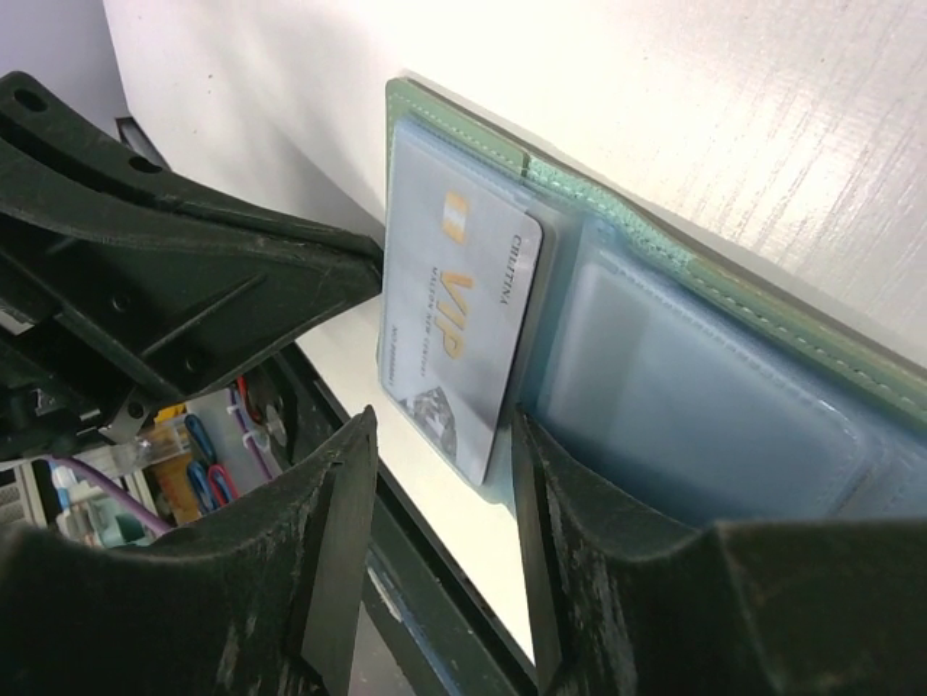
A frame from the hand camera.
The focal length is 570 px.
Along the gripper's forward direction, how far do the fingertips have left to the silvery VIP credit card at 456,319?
Approximately 0.023 meters.
